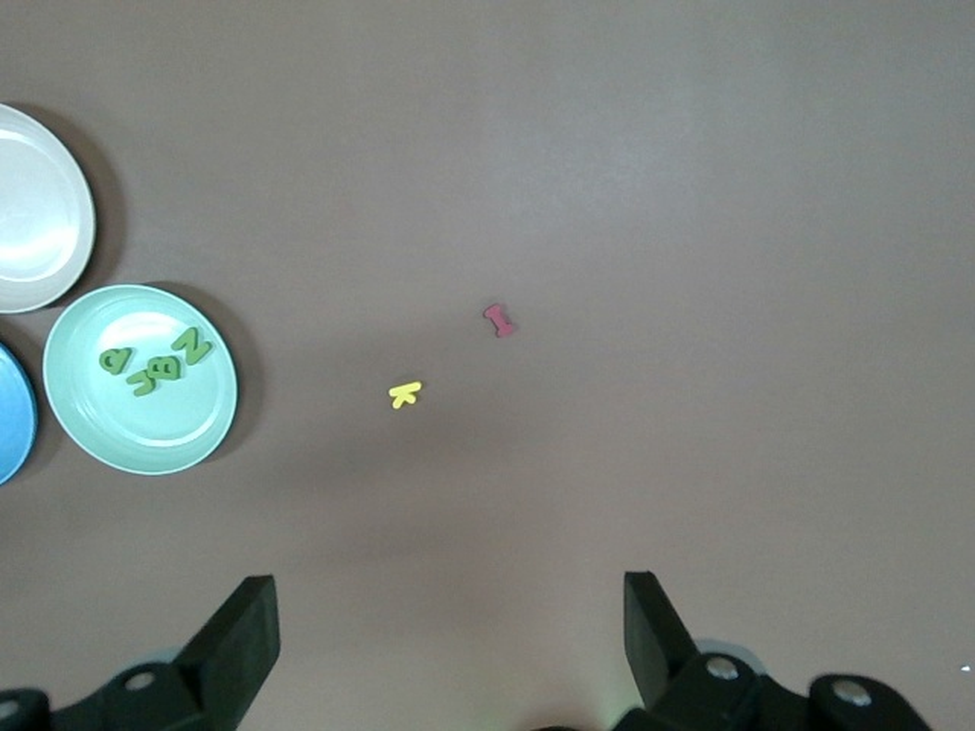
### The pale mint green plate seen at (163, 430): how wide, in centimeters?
About 19.8cm across.

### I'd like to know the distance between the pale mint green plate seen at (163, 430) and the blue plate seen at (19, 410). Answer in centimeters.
Best guess: 15.0cm.

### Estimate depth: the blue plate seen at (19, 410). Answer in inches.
I'd estimate 24.3in.

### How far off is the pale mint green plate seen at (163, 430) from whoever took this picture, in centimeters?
62.8cm or so.

